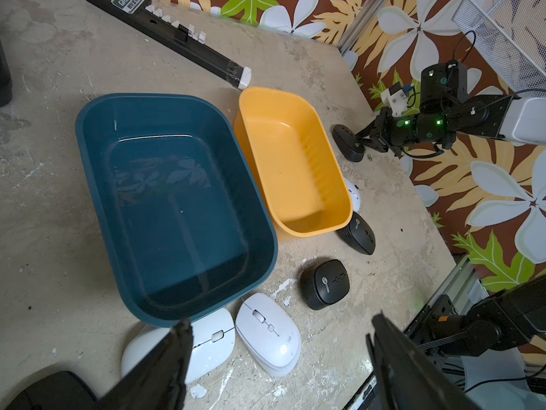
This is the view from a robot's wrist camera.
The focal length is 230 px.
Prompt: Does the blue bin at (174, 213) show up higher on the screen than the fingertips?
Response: Yes.

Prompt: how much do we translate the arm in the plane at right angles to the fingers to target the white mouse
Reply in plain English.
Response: 0.023m left and 0.170m down should do it.

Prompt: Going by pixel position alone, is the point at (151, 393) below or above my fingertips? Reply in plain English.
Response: In the frame, the point at (151, 393) is below the fingertips.

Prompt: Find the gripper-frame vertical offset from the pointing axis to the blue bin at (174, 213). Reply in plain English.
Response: Go 0.059m down.

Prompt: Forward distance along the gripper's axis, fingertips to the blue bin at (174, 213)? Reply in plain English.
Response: Looks like 0.196m.

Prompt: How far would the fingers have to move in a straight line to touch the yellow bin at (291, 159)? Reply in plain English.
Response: Estimated at 0.365m.

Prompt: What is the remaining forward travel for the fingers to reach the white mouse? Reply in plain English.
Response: The white mouse: 0.116m.

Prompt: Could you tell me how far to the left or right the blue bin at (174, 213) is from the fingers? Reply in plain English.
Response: Close to 0.146m left.

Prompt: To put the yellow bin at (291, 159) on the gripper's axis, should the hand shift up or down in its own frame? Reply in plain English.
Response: Shift down.

